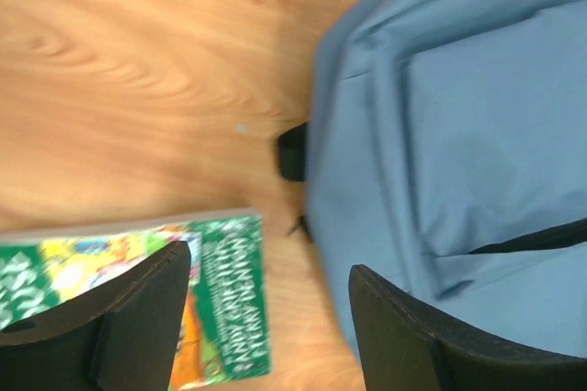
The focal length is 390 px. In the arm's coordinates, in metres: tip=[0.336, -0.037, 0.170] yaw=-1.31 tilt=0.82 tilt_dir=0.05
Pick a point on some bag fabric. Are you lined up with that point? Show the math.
Bag fabric: at (475, 145)
Where the gripper would land if lowered straight down: (228, 233)
Gap right in the picture ≈ 0.153 m
Gap up in the picture ≈ 0.062 m
Picture right, in the arm's axes = (cos(yaw), sin(yaw)) = (cos(-1.31), sin(-1.31)) = (0.258, -0.966)
Picture up, in the arm's axes = (-sin(yaw), cos(yaw)) = (0.966, 0.258)
Move = gap right · picture right + gap up · picture up = 0.153 · (0.258, -0.966) + 0.062 · (0.966, 0.258) = (0.099, -0.132) m
New position = tip + move = (0.336, -0.037) + (0.099, -0.132) = (0.435, -0.169) m
Distance to move = √(0.099² + (-0.132)²) = 0.165 m
Lined up (within 0.02 m)? 0.165 ≥ 0.02, so no
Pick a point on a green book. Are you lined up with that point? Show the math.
Green book: at (24, 271)
Where the gripper would land if lowered straight down: (228, 233)
Gap right in the picture ≈ -0.132 m
Gap up in the picture ≈ -0.024 m
Picture right, in the arm's axes = (cos(yaw), sin(yaw)) = (cos(-1.31), sin(-1.31)) = (0.258, -0.966)
Picture up, in the arm's axes = (-sin(yaw), cos(yaw)) = (0.966, 0.258)
Move = gap right · picture right + gap up · picture up = -0.132 · (0.258, -0.966) + (-0.024) · (0.966, 0.258) = (-0.057, 0.121) m
New position = tip + move = (0.336, -0.037) + (-0.057, 0.121) = (0.279, 0.084) m
Distance to move = √((-0.057)² + 0.121²) = 0.134 m
Lined up (within 0.02 m)? 0.134 ≥ 0.02, so no
